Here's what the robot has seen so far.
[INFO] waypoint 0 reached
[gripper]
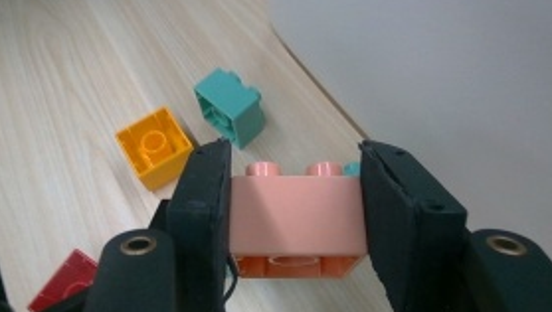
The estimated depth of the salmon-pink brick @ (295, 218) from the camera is 0.095 m.
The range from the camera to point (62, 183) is 0.238 m.
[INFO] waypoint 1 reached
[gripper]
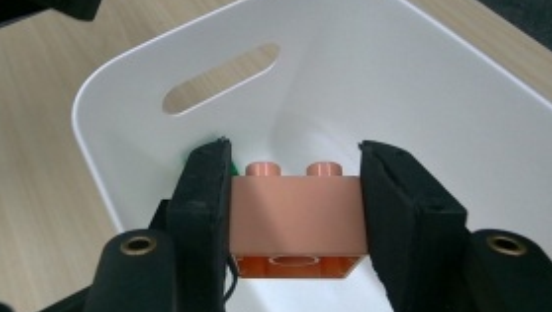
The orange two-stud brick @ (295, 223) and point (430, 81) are 0.180 m apart.
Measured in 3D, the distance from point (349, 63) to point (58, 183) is 0.243 m.
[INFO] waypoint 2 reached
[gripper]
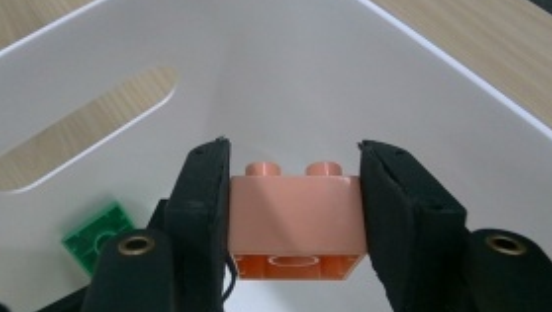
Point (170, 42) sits 0.164 m from the camera.
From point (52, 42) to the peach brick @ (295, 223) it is 0.099 m.
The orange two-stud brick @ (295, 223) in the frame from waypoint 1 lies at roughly 0.094 m from the camera.
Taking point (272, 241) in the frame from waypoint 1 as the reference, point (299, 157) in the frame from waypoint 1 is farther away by 0.250 m.
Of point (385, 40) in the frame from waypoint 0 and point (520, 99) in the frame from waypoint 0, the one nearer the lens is point (520, 99) in the frame from waypoint 0.
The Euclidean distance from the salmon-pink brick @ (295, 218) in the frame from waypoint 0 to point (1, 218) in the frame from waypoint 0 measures 0.207 m.
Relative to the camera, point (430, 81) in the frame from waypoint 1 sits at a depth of 0.245 m.
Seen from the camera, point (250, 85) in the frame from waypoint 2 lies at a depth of 0.201 m.
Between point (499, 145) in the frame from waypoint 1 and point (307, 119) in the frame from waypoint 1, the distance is 0.143 m.
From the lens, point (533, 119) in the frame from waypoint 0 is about 0.122 m away.
